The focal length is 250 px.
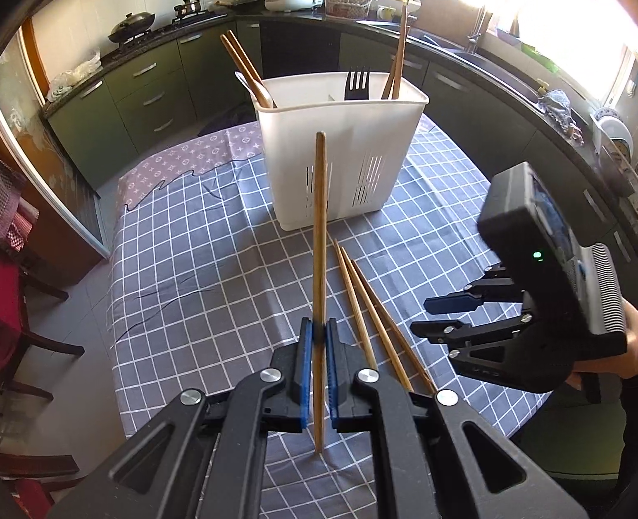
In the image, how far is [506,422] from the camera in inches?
7.33

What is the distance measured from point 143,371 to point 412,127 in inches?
14.16

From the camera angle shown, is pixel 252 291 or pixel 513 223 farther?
pixel 252 291

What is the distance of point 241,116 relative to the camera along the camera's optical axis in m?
1.556

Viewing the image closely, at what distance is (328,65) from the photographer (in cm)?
90.0

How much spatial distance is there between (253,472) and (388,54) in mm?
1042

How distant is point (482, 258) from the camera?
11.26 inches

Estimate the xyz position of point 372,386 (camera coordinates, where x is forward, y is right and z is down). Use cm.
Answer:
(7.2, 1.7, 4.0)

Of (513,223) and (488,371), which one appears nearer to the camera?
(513,223)

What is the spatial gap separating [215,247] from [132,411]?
216mm

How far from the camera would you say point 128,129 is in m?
1.087

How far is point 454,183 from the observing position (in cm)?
34.8

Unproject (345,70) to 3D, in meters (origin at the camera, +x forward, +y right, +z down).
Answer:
(0.862, 0.113, -0.804)

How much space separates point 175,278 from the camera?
25.6 cm

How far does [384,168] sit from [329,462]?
287 millimetres

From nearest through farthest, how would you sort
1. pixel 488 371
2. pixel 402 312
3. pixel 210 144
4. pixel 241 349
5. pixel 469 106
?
pixel 488 371 → pixel 241 349 → pixel 402 312 → pixel 210 144 → pixel 469 106

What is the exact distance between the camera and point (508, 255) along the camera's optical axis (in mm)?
91

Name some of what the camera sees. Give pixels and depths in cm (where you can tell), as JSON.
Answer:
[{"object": "spoon", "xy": [249, 86]}, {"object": "fork", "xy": [357, 82], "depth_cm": 19.7}, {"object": "white caddy", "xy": [340, 159], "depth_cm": 20.9}, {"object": "chopstick", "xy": [320, 241]}]
